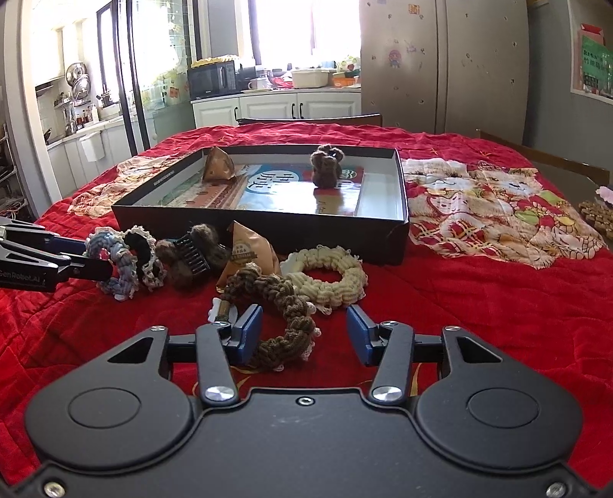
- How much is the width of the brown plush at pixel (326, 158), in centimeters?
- approx. 3.3 centimeters
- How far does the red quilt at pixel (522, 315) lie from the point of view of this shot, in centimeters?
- approx. 16.5 centimeters
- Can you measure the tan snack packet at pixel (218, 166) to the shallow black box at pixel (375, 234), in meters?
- approx. 0.259 meters
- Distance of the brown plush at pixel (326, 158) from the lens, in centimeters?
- approx. 32.7 centimeters
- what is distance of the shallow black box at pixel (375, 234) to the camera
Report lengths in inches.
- approx. 8.6 inches
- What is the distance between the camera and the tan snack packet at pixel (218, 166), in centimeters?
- approx. 38.0 centimeters
